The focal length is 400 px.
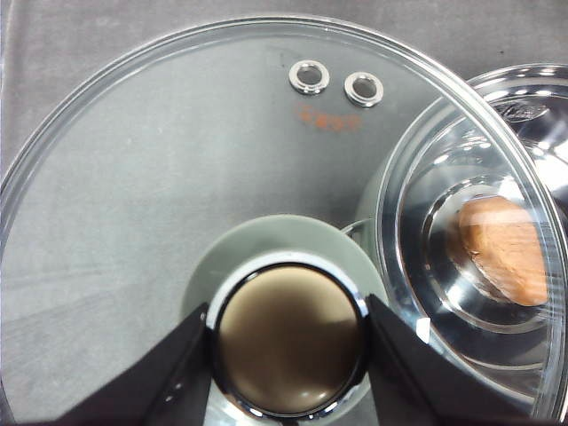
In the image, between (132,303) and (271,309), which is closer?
(271,309)

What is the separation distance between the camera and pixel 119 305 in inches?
16.06

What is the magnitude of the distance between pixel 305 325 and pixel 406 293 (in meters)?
0.172

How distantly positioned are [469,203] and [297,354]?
0.870 feet

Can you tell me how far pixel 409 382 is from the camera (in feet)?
0.281

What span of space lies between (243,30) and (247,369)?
0.131 meters

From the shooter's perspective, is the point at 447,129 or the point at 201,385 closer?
the point at 201,385

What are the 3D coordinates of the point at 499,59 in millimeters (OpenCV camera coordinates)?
(221, -166, 440)

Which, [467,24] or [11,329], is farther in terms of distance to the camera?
[467,24]

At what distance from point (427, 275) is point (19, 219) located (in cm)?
42.4

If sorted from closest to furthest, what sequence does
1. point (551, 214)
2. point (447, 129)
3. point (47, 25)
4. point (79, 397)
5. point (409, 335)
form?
1. point (409, 335)
2. point (551, 214)
3. point (447, 129)
4. point (79, 397)
5. point (47, 25)

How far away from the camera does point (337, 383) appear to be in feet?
0.347

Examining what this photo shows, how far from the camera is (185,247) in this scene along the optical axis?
41.8 centimetres

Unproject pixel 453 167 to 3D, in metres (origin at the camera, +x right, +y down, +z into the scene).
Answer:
(0.132, -0.038, 0.339)

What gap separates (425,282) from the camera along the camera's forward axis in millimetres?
354

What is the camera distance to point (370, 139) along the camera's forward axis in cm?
43.0

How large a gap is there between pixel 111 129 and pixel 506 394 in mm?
449

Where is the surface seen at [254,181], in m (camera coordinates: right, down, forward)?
(-0.044, -0.033, 0.428)

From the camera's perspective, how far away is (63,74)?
47.5 cm

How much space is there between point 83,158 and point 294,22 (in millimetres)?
367

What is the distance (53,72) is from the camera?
47.6 centimetres

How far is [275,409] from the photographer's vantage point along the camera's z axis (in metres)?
0.105

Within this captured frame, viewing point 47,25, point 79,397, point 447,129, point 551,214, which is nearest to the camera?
point 551,214
